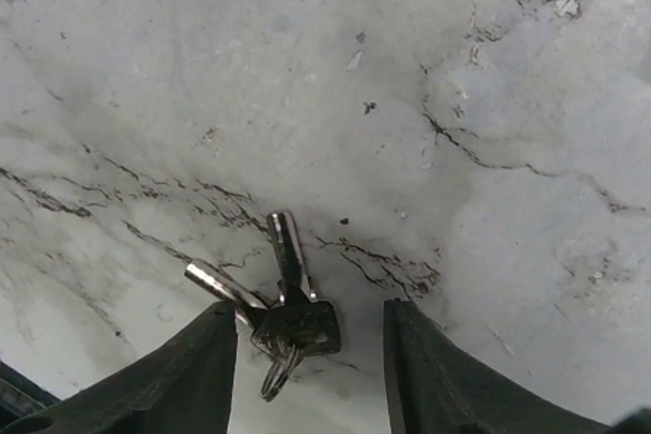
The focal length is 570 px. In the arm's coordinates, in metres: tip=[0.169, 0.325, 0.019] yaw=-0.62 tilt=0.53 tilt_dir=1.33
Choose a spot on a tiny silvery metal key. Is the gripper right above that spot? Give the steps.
Tiny silvery metal key: at (283, 309)
Where the gripper would land: (314, 308)
Gap right in the picture ~ -0.009 m
Gap up in the picture ~ -0.001 m
Picture right, in the arm's axes = (cos(yaw), sin(yaw)) = (cos(-0.62), sin(-0.62)) = (0.814, -0.581)
Picture up, in the arm's axes = (-sin(yaw), cos(yaw)) = (0.581, 0.814)
Move = gap right * picture right + gap up * picture up = -0.009 * (0.814, -0.581) + (-0.001) * (0.581, 0.814) = (-0.008, 0.004) m
Target = tip + move = (0.169, 0.325) + (-0.008, 0.004) = (0.161, 0.329) m
Distance to move = sqrt((-0.008)**2 + 0.004**2) = 0.009 m
Lined up (within 0.02 m)? 0.009 < 0.02, so yes
